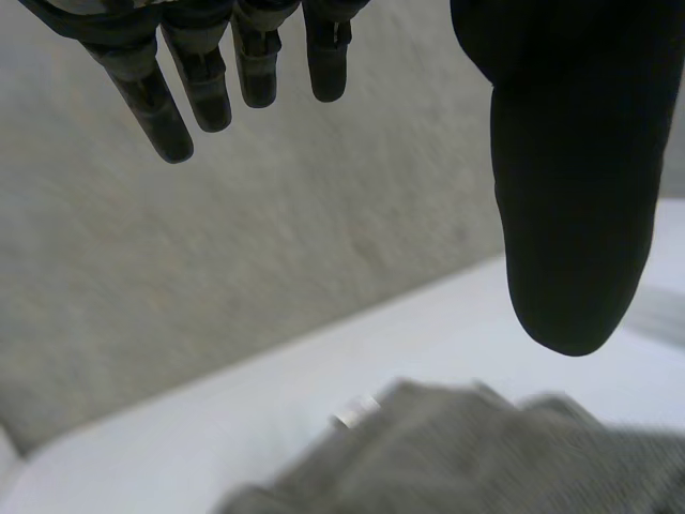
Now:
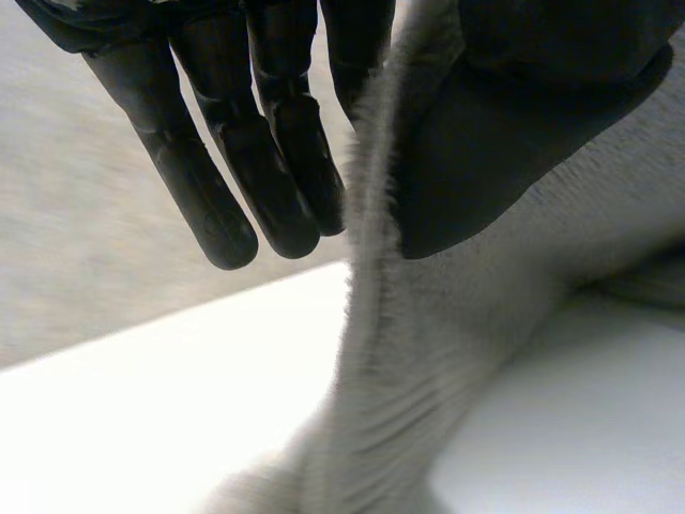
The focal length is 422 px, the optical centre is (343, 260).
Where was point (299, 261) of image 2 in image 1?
[390, 280]
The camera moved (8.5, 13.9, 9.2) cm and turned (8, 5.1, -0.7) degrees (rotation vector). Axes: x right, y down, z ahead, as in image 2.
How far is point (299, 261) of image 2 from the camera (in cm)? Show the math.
Match in image 1: (390, 280)
Lens distortion: small
Without the rotation = (390, 280) rotated by (-8, -5.1, 0.7) degrees = (352, 340)
Parallax in y = 340 - 261 = 79 px
Pixels from centre = 340 - 260 = 80 px
Depth = (focal length · move down - pixels from centre · move ahead) / parallax = (422 · 13.9 - 80 · 9.2) / 79 = (5865.8 - 736) / 79 = 5129.8 / 79 = 64.9 cm
